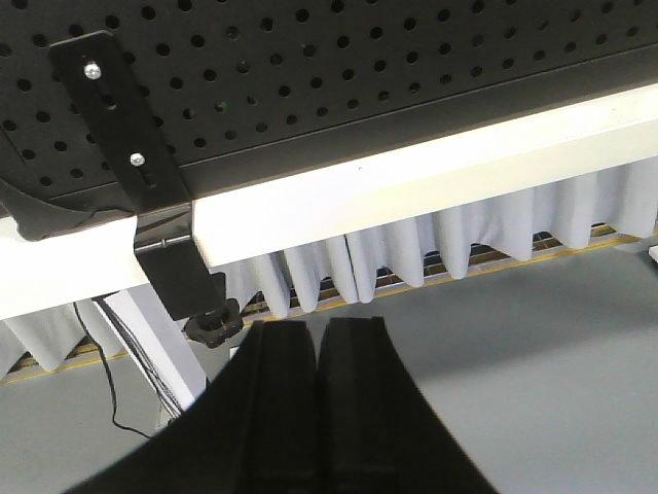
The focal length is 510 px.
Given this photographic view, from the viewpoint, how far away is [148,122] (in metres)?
0.25

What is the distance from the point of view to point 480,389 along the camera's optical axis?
1096 mm

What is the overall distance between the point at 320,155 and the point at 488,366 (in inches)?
39.22

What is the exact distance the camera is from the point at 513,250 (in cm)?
130.4

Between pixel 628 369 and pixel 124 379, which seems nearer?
pixel 628 369

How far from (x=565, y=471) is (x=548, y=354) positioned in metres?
0.26

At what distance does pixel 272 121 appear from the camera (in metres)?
0.27

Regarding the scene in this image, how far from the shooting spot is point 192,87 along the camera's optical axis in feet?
0.81

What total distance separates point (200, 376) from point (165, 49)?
2.194 ft

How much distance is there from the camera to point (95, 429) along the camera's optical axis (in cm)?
120.3

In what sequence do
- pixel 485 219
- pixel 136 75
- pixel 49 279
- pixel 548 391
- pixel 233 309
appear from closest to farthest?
pixel 136 75 → pixel 49 279 → pixel 233 309 → pixel 548 391 → pixel 485 219

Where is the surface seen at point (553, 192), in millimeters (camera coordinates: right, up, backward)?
(584, 79, -1263)

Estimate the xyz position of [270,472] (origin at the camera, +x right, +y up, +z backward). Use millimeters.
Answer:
(-6, -33, -68)

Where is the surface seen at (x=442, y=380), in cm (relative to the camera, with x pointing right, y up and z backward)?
(27.7, -34.7, -113.2)

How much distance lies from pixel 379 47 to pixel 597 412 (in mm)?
1026

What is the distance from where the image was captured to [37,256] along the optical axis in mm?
279

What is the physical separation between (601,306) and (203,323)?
1156 millimetres

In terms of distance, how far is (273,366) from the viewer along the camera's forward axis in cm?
9.1

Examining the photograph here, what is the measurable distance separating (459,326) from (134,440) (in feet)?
2.63

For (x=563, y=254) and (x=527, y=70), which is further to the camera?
(x=563, y=254)

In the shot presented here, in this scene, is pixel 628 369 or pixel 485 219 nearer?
pixel 628 369

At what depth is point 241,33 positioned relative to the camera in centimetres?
23.8

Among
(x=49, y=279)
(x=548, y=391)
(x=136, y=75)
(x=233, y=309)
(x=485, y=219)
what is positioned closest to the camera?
(x=136, y=75)
